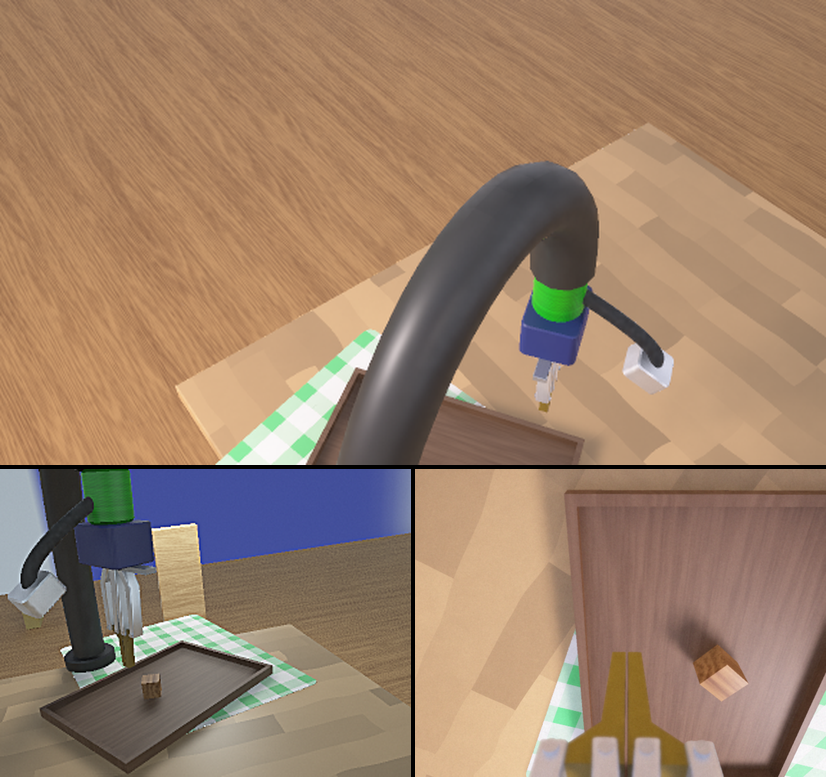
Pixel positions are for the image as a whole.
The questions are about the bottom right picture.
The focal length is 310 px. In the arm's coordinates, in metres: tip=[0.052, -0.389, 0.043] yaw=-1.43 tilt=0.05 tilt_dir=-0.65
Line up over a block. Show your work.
Block: at (719, 673)
Where the gripper would land: (622, 566)
Error right in the image ≈ 0.070 m
Error up in the image ≈ -0.074 m
Image right, in the arm's axes = (cos(yaw), sin(yaw)) = (cos(-1.43), sin(-1.43)) = (0.140, -0.990)
Image up, in the arm's axes = (-sin(yaw), cos(yaw)) = (0.990, 0.140)
Move = error right × image right + error up × image up = 0.070 × (0.140, -0.990) + (-0.074) × (0.990, 0.140) = (-0.063, -0.080) m
New position = tip + move = (0.052, -0.389) + (-0.063, -0.080) = (-0.011, -0.469) m
Distance to move = √((-0.063)² + (-0.080)²) = 0.102 m
Already lined up (within 0.02 m)? 0.102 ≥ 0.02, so no
